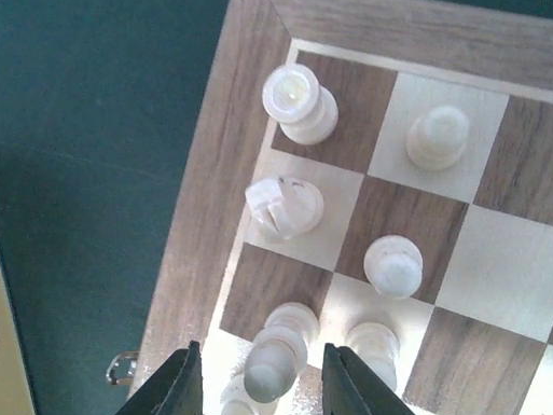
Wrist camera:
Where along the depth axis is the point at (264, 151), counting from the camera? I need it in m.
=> 0.132
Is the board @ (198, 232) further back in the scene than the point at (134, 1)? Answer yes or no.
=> no
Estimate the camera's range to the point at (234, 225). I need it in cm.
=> 13.5
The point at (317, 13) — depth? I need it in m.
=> 0.128
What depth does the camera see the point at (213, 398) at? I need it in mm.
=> 138
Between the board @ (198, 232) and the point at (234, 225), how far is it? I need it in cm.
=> 1.3
